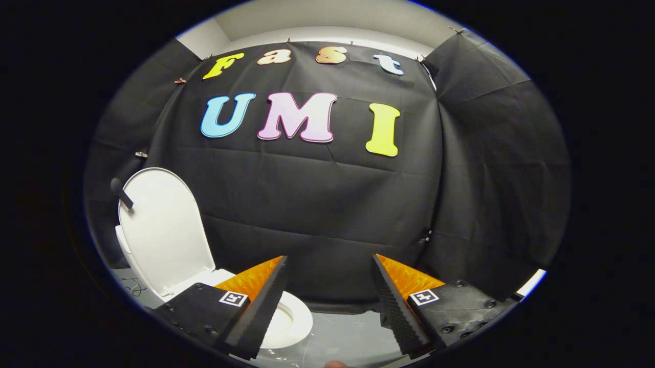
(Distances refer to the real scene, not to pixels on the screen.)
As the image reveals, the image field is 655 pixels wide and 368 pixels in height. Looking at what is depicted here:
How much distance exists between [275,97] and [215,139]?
400mm

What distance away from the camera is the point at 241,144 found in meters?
0.694

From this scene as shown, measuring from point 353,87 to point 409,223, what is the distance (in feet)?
2.754

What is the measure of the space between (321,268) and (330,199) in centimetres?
37.9

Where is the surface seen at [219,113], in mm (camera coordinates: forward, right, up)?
(690, -629, 497)

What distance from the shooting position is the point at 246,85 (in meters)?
0.696

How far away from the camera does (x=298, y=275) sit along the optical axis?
707 millimetres

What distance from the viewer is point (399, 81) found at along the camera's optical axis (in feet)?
2.383

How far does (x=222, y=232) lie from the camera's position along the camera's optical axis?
0.688 m

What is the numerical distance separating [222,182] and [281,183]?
0.309 metres

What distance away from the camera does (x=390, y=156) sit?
72.1 cm

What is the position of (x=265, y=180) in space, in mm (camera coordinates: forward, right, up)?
(699, -292, 51)

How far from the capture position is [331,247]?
2.327ft

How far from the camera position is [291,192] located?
27.70 inches

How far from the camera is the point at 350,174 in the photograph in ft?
2.340

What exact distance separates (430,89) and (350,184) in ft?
2.909

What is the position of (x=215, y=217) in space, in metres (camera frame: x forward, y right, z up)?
(0.687, -0.585, -0.158)

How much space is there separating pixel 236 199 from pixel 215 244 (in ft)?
1.073
